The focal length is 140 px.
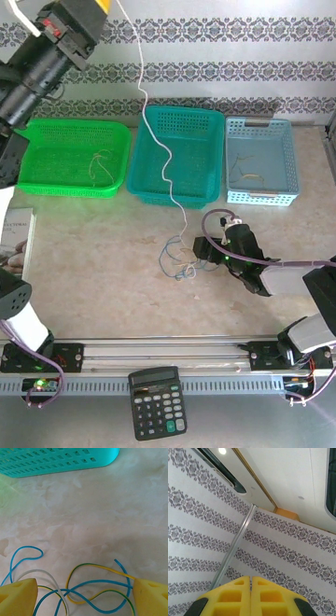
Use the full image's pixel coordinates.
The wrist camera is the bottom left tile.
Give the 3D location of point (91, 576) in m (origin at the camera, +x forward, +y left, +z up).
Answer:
(0.121, -0.006, -0.039)

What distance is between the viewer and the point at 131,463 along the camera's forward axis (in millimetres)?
139

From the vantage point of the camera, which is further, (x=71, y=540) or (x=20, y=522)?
(x=20, y=522)

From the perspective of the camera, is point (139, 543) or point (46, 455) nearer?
point (139, 543)

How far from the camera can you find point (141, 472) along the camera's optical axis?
0.131 metres

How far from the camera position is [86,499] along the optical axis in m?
0.152

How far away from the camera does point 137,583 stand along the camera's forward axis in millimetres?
87

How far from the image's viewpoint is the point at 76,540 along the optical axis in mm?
140

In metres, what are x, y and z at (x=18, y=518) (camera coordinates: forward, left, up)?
(0.201, 0.096, 0.020)

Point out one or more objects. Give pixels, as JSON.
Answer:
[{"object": "tangled cables", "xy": [95, 580]}]

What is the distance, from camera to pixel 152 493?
119 millimetres

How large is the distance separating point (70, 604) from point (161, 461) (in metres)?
0.153

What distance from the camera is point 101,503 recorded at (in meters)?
0.141

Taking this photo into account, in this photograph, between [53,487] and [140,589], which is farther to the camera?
[53,487]

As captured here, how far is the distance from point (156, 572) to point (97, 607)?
53 millimetres

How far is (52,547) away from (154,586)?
0.352 feet

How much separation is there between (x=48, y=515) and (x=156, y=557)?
127 millimetres

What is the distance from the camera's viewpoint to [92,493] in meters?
0.151
